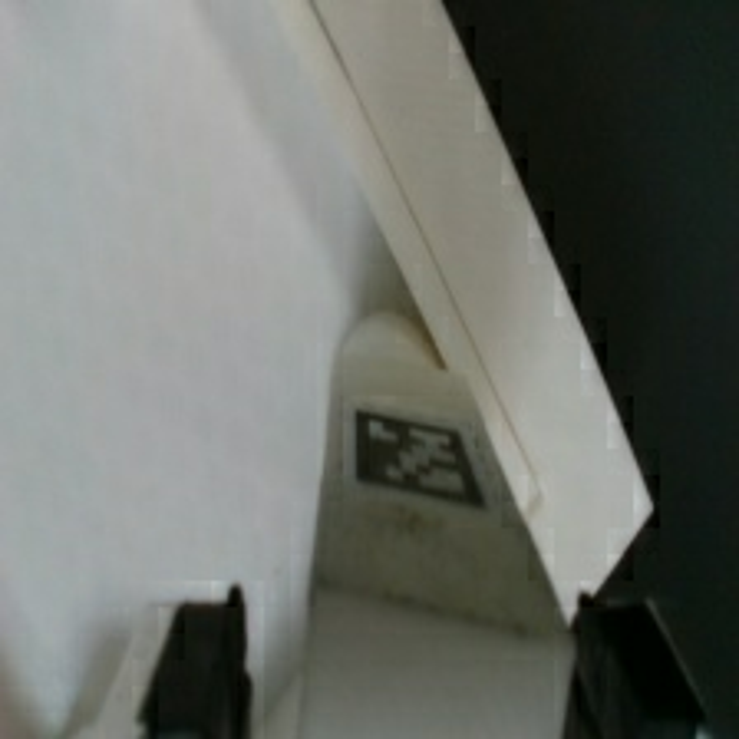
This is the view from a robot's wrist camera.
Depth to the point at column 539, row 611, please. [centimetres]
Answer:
6.6 centimetres
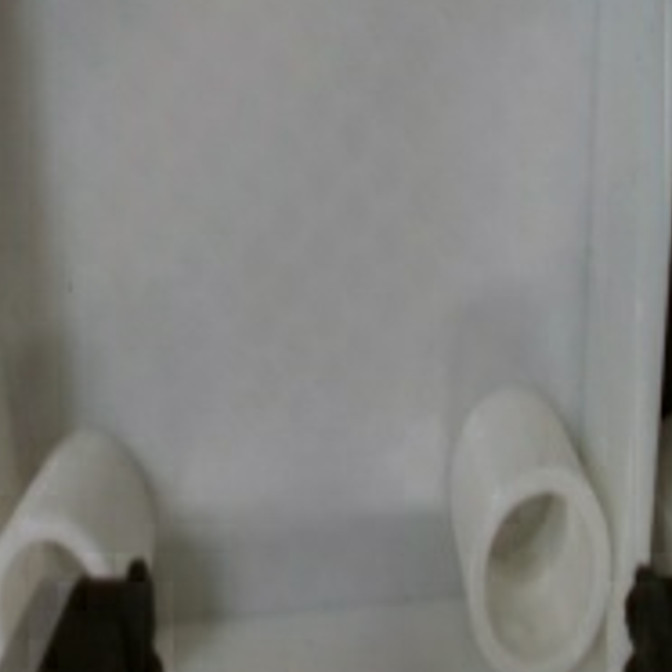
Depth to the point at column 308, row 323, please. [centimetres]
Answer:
15.2 centimetres
